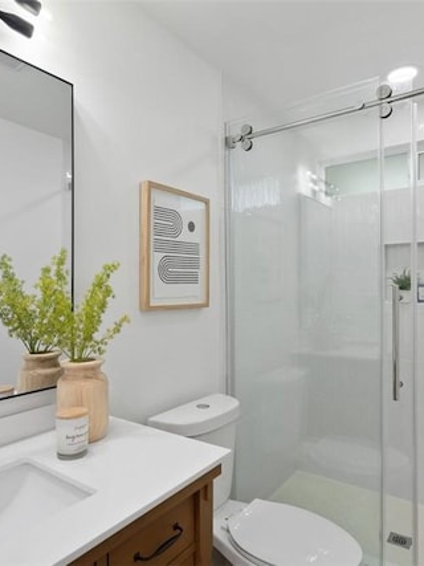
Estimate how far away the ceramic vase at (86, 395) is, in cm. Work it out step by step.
Endpoints: (91, 360), (91, 443)
Actual size ≈ 24.3 cm
Apparent size = 443 − 360 = 83 px
Focal length ≈ 410 px
Distance from the camera = focal length × actual size / apparent size = 410 × 24.3 / 83 = 120.0 cm
